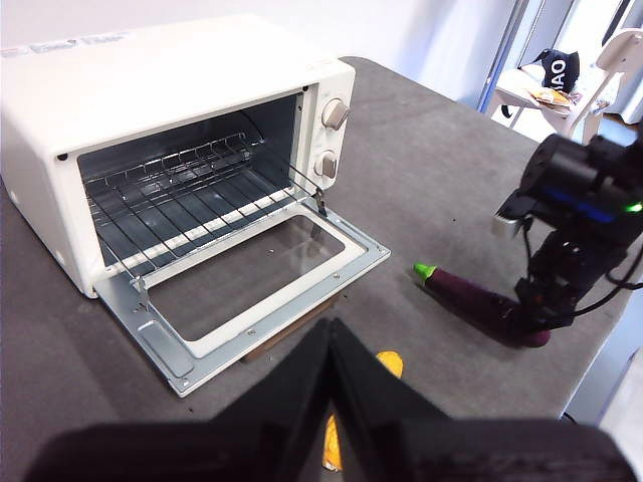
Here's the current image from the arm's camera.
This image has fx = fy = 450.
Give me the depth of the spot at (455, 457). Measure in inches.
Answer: That's 2.0 in.
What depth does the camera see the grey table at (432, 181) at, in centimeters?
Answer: The depth is 77.3 cm.
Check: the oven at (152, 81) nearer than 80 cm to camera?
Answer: Yes
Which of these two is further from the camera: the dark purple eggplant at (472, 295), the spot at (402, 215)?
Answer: The spot at (402, 215), by depth.
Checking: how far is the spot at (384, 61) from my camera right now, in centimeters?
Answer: Its depth is about 128.2 cm.
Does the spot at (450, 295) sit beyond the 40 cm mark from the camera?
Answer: Yes
